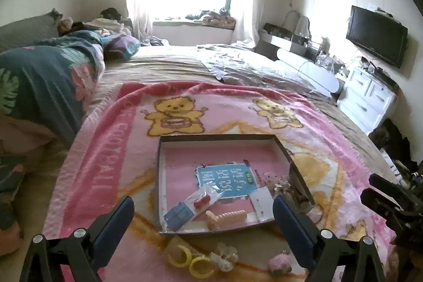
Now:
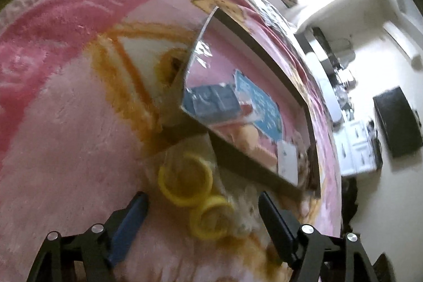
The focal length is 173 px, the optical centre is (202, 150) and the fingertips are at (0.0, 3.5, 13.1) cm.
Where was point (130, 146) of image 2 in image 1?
[154, 250]
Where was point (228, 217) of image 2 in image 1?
[211, 264]
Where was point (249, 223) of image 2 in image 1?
[223, 263]
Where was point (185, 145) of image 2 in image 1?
[172, 243]
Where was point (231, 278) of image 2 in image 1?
out of view
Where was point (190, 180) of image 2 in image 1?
[181, 255]
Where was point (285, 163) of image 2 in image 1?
[261, 206]
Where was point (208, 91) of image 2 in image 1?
[172, 213]
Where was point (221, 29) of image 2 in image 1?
[173, 144]
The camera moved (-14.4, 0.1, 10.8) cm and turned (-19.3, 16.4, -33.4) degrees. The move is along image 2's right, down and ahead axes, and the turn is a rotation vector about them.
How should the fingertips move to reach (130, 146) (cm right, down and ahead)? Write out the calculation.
Same point in image 1: (154, 250)
Lens distortion: too large to triangulate
Depth ≈ 11.5 cm
Right of the camera ≈ -5.1 cm
Down from the camera ≈ -0.3 cm
Offset = (right, down, depth) − fingertips = (-5.1, -0.3, 11.5) − (0.0, 3.5, 13.1) = (-5.1, -3.8, -1.6) cm
If I closed now, would that point be between the fingertips? no
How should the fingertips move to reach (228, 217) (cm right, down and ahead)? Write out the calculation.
Same point in image 1: (211, 264)
Lens distortion: too large to triangulate
Depth ≈ 12.0 cm
Right of the camera ≈ 1.9 cm
Down from the camera ≈ 5.0 cm
Offset = (right, down, depth) − fingertips = (1.9, 5.0, 12.0) − (0.0, 3.5, 13.1) = (1.9, 1.5, -1.1) cm
If I closed now, would that point be between the fingertips? maybe
